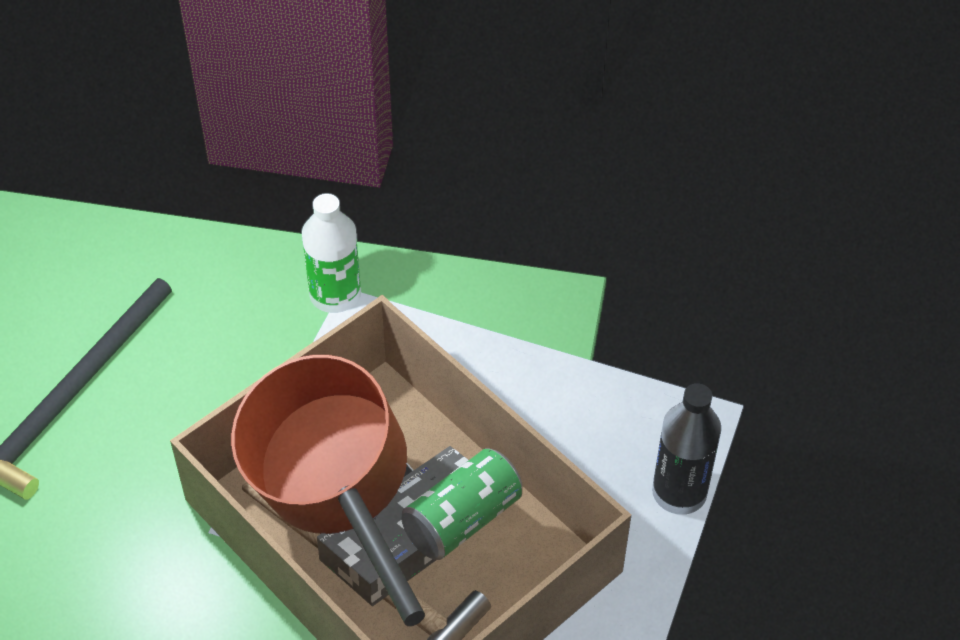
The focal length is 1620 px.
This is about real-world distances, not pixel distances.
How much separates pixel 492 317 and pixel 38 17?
204.1cm

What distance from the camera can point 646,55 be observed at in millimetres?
3571

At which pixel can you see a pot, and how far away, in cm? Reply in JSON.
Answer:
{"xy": [324, 451], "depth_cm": 177.2}

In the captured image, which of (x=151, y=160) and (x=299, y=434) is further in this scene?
(x=151, y=160)

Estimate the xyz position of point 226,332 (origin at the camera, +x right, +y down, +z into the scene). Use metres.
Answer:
(-0.311, 0.015, 1.981)

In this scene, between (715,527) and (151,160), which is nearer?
(715,527)

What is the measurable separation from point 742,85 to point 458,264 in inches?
64.57

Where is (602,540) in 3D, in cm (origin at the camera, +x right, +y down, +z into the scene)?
(12.6, 22.8, 166.8)

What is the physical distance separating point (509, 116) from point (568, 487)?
1.809m

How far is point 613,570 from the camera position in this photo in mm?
1752

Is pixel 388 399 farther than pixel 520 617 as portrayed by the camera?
Yes

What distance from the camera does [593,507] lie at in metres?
1.729

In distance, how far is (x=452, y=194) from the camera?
3.309m

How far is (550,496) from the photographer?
179.9cm

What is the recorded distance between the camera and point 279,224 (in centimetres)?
325.6

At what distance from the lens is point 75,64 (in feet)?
11.622

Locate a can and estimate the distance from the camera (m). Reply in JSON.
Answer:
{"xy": [462, 503], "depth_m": 1.679}

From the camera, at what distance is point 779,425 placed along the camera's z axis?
295.9 centimetres

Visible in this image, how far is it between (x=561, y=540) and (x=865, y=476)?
124.7 centimetres
